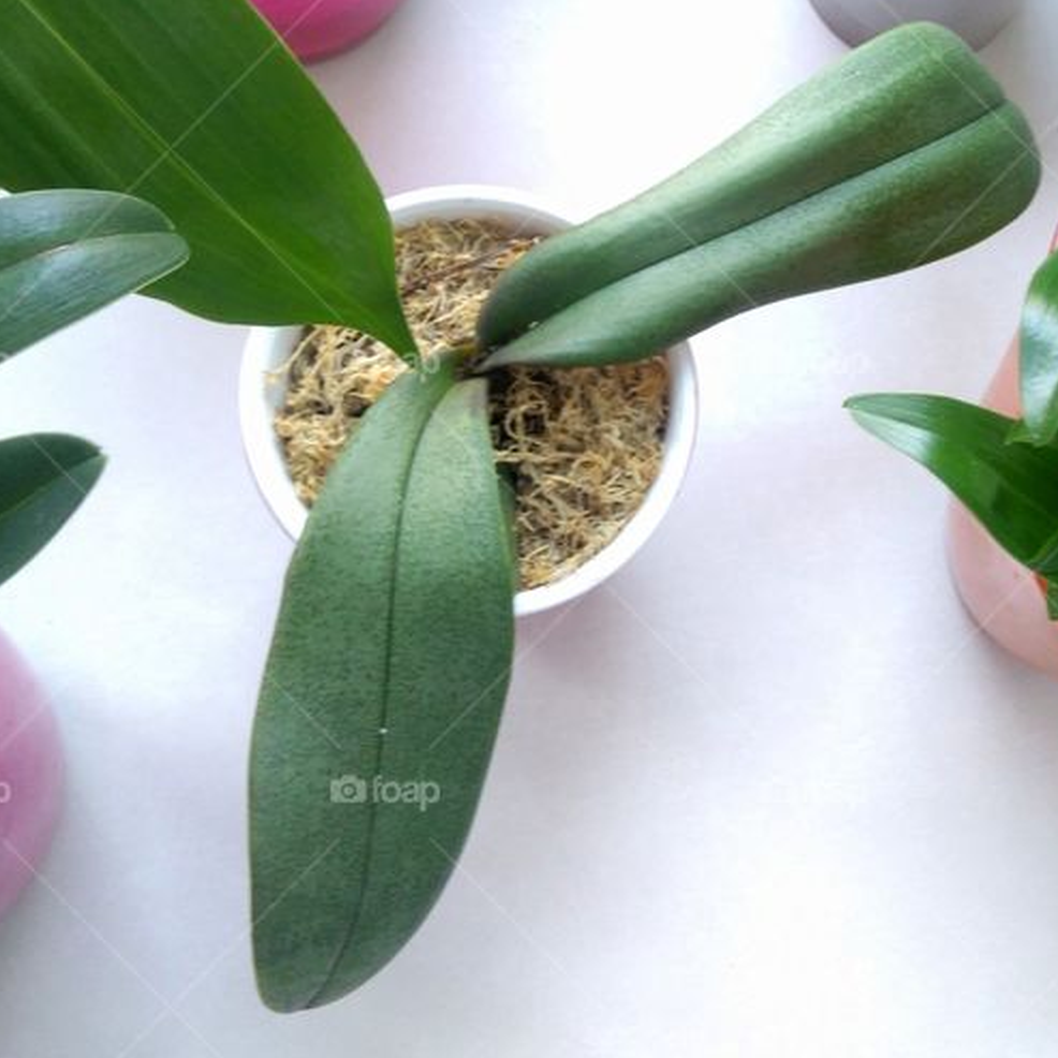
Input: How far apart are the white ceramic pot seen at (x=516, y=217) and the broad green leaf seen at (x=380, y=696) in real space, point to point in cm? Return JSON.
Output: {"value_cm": 15.8}
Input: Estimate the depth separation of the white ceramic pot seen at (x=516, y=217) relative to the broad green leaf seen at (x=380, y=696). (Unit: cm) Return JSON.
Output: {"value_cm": 10.4}
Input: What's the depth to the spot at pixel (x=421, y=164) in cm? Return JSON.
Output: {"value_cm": 68.7}
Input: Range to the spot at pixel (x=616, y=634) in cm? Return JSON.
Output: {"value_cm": 66.2}
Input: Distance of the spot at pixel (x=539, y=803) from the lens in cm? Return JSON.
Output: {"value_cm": 64.8}
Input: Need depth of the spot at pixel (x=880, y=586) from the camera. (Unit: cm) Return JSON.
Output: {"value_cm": 67.5}
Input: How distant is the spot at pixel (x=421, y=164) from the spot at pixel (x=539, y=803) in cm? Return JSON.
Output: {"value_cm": 20.1}
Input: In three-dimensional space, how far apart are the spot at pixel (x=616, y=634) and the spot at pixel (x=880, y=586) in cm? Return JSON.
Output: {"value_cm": 8.2}
